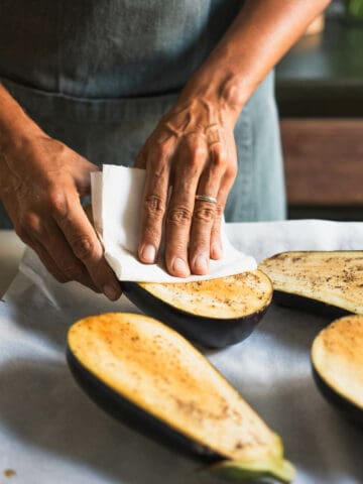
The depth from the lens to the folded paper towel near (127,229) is 78.2 centimeters.
